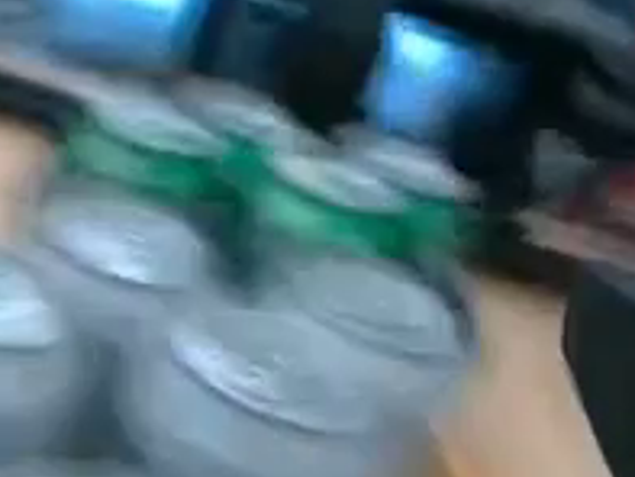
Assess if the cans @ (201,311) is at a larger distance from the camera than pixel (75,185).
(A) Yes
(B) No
B
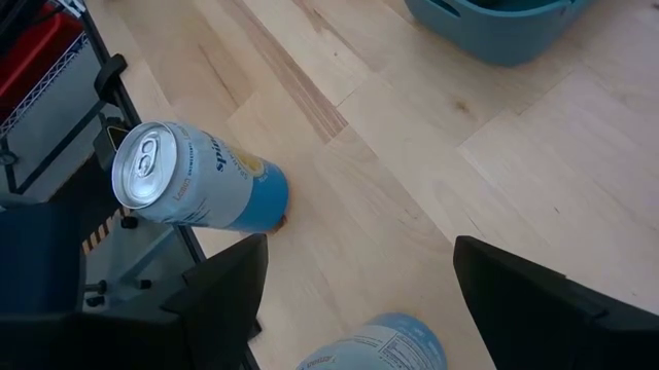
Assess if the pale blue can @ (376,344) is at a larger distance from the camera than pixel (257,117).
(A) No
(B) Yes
A
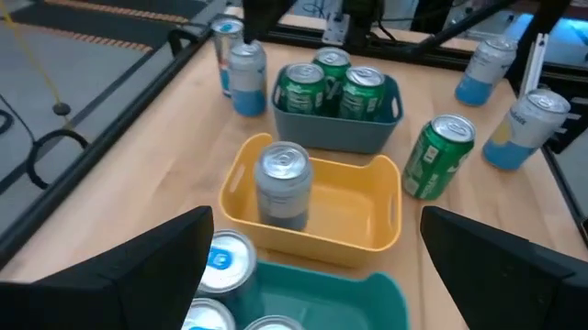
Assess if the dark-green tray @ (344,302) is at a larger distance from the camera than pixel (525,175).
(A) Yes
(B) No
B
